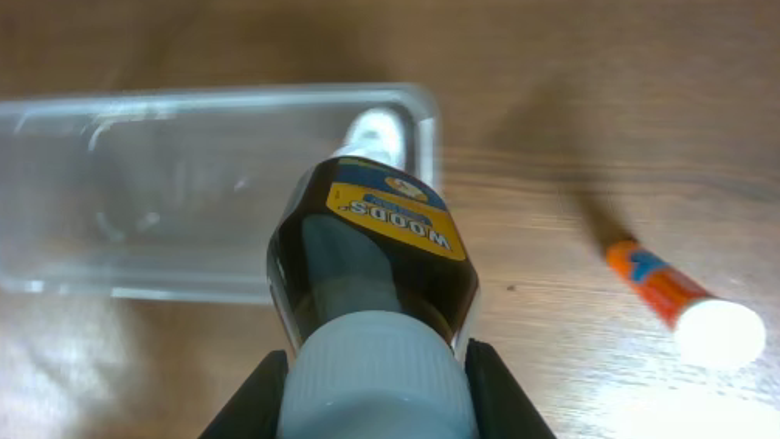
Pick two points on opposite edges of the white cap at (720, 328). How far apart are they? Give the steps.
Physical span: about 3.2 cm
Opposite edges: (713, 366), (726, 301)
Span in the image = sqrt((726 - 713)^2 + (366 - 301)^2) = 66 px
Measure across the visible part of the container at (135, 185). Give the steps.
Physical span: about 18.1 cm
Opposite edges: (200, 90), (209, 299)
Span in the image = sqrt((209 - 200)^2 + (299 - 90)^2) = 209 px
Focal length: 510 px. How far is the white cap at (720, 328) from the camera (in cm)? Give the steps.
Depth = focal length * physical span / span in the image = 510 * 3.2 / 66 = 24.7 cm
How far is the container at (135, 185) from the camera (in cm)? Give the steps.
Depth = focal length * physical span / span in the image = 510 * 18.1 / 209 = 44.2 cm
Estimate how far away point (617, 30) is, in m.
0.347
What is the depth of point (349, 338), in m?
0.079
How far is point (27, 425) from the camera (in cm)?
50.7
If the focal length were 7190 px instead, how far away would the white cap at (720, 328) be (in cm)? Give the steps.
Depth = focal length * physical span / span in the image = 7190 * 3.2 / 66 = 348.6 cm
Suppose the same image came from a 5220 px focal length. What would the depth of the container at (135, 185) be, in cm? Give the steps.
Depth = focal length * physical span / span in the image = 5220 * 18.1 / 209 = 452.1 cm
